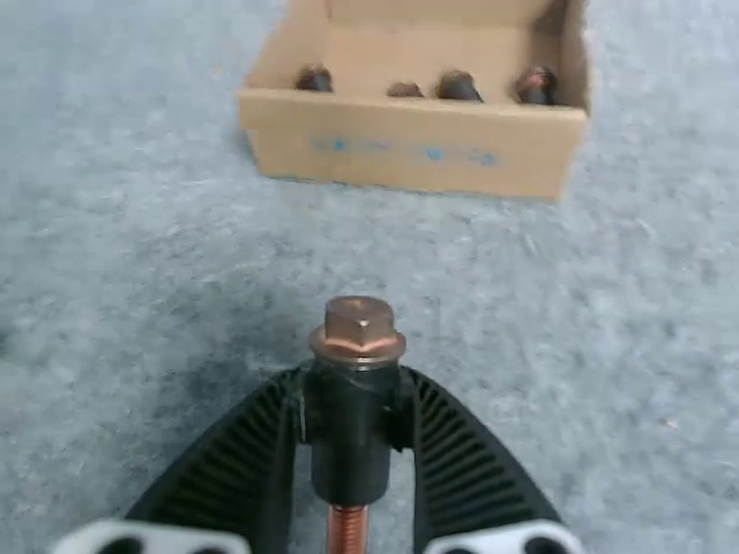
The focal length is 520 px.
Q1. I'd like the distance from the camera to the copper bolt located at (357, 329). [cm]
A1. 11.1 cm.

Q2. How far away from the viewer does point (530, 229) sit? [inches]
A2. 9.5 in.

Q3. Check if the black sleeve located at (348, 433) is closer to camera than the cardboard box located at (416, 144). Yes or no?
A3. Yes.

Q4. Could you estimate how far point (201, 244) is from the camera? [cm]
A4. 25.0 cm.

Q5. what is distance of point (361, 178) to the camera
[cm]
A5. 25.7 cm.

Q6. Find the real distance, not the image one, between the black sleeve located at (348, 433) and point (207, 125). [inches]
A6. 9.6 in.

